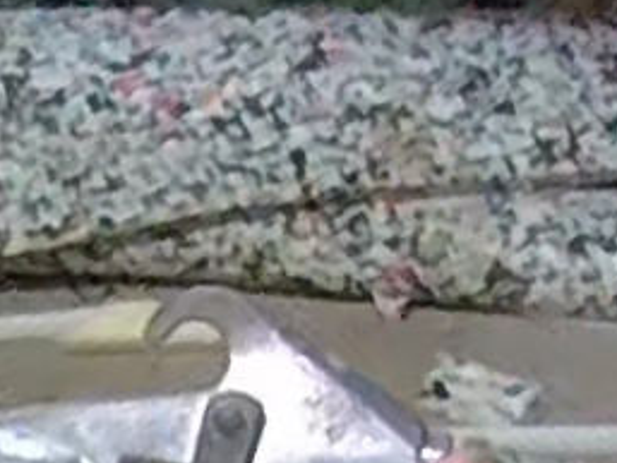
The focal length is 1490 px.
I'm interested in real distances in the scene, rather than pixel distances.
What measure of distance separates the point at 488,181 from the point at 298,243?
0.242m

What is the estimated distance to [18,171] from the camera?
1861mm

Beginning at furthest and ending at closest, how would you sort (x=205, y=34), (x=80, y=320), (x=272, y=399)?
(x=205, y=34) → (x=80, y=320) → (x=272, y=399)

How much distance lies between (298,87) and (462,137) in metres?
0.222

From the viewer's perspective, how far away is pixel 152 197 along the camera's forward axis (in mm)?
1825

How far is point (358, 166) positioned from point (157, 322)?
32.1 cm

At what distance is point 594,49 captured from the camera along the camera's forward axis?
1.879m

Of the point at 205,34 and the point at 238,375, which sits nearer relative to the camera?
the point at 238,375

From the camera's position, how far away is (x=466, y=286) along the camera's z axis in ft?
5.858

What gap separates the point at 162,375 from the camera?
168.6cm

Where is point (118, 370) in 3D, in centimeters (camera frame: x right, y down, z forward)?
(-21.3, 15.7, 167.7)

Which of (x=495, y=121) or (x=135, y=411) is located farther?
(x=495, y=121)

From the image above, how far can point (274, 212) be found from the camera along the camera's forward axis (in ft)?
5.957

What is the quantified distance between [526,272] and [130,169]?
19.64 inches

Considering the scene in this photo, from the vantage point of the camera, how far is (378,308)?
71.27 inches

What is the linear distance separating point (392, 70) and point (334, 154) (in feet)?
0.482

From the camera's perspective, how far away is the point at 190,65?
1885mm

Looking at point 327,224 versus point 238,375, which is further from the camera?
point 327,224

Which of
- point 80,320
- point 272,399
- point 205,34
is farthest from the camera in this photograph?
point 205,34

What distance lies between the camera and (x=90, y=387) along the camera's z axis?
1.696 m

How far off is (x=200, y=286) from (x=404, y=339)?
0.255 metres

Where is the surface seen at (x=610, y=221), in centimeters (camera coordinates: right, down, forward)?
(36.1, -1.2, 176.4)

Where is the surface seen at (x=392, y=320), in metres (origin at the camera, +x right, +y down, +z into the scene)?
(0.102, 0.108, 1.805)
